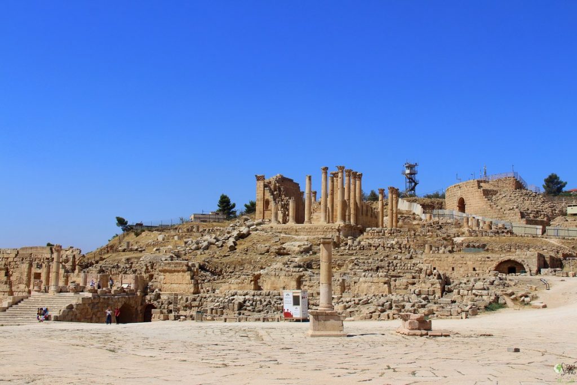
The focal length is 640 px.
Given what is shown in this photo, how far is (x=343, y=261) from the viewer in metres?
33.5

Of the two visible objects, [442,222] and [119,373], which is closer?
[119,373]

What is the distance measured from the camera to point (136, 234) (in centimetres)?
6169

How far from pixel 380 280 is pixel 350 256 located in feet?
26.5

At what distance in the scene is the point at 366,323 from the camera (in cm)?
2172

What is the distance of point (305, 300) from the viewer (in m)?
23.7

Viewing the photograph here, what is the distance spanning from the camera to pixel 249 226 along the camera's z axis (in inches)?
1822

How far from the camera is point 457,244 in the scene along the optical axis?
36844 millimetres

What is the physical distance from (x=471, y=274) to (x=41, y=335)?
66.3ft

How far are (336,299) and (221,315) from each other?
4736 mm

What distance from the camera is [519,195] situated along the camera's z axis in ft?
171

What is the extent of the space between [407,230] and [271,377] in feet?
108

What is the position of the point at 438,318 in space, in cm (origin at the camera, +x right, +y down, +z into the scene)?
(524, 438, 2230)

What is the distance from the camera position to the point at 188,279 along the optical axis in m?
30.5

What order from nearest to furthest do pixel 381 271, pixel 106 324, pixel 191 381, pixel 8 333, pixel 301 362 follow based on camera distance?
pixel 191 381
pixel 301 362
pixel 8 333
pixel 106 324
pixel 381 271

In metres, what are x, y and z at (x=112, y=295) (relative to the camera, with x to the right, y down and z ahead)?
(-7.82, 4.57, 28.48)

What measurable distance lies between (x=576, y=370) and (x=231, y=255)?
28.5 metres

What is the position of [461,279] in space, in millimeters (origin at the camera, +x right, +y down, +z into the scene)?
(7443, 3752, 27453)

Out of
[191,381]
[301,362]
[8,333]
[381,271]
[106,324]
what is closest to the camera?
[191,381]

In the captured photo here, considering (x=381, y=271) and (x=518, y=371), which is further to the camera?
(x=381, y=271)

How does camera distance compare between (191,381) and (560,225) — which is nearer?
(191,381)

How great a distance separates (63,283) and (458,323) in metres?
22.4

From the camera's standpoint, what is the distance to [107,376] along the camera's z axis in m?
10.0
